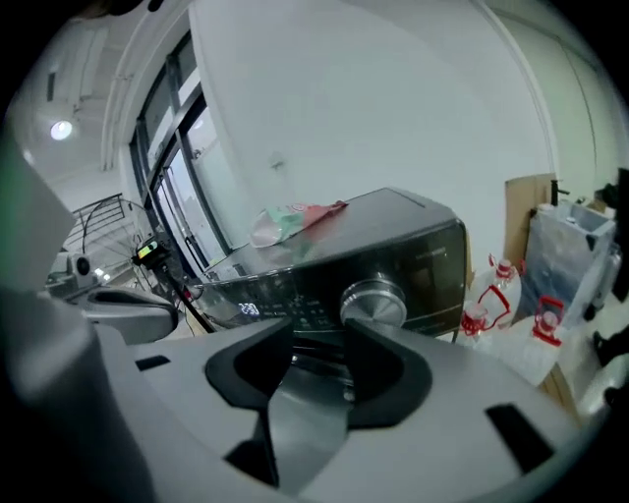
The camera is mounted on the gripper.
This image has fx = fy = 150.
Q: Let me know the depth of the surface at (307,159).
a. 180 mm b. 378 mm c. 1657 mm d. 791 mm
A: d.
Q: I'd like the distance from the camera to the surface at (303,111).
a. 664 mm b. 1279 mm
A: a.
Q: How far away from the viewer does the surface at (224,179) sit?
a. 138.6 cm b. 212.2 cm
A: a.
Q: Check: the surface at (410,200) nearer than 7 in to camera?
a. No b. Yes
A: a.
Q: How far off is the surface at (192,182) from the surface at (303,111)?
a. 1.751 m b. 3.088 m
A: a.
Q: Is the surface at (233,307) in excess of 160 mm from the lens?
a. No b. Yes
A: b.
